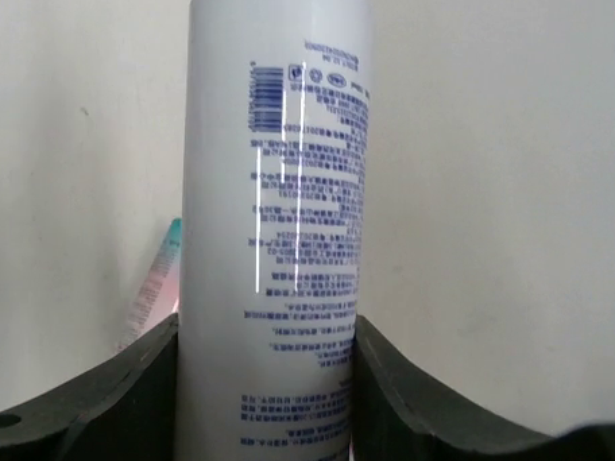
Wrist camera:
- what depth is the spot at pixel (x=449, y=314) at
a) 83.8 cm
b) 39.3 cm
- b)
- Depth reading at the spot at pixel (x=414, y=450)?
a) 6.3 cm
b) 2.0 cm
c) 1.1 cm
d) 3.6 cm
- a)
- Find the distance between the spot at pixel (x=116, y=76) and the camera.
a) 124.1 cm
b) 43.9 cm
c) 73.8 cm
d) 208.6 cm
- b)
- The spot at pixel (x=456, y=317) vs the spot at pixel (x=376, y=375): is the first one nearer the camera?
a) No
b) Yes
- a)
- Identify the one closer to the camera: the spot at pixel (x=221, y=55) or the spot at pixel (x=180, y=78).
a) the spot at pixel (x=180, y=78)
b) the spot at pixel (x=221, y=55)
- b)
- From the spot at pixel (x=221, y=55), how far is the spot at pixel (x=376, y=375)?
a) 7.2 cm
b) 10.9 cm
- a)
